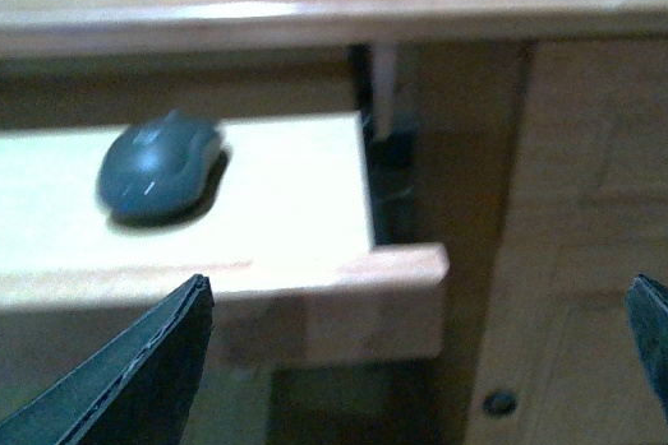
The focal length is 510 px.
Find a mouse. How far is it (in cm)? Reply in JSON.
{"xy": [156, 167], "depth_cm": 25.7}
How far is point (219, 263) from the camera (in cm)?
20.9
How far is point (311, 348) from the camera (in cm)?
21.3
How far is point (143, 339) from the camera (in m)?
0.079
